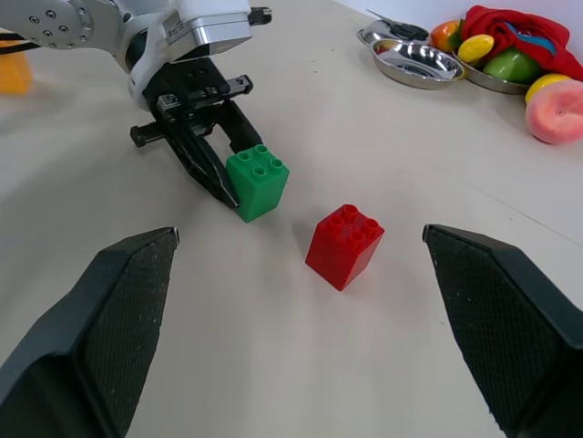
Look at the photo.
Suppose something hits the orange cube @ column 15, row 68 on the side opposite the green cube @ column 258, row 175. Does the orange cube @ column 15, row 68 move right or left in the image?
right
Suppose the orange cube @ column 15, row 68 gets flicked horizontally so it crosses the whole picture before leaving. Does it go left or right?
right
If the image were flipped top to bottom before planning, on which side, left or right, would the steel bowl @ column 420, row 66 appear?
right
